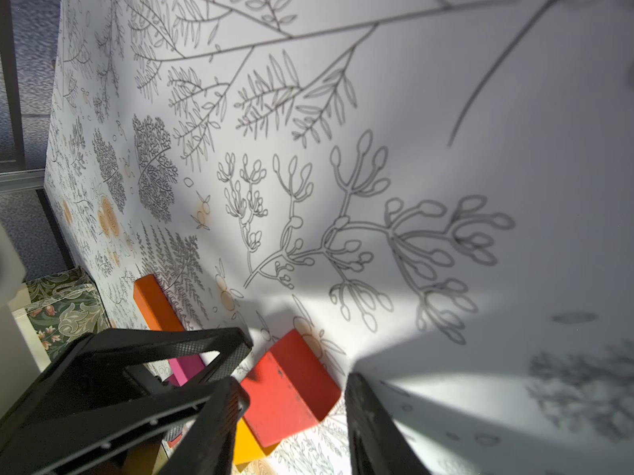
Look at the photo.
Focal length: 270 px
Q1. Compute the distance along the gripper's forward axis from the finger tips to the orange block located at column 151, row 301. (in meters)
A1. 0.101 m or so.

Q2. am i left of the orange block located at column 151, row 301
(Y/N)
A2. N.

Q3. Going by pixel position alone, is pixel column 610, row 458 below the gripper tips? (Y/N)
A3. Y.

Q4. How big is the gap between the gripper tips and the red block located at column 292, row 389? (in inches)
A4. It measures 0.1 in.

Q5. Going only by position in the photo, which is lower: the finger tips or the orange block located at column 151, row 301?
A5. In the photo, the finger tips appear lower than the orange block located at column 151, row 301.

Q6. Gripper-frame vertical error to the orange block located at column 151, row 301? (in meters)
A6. It's 0.046 m down in the gripper's frame.

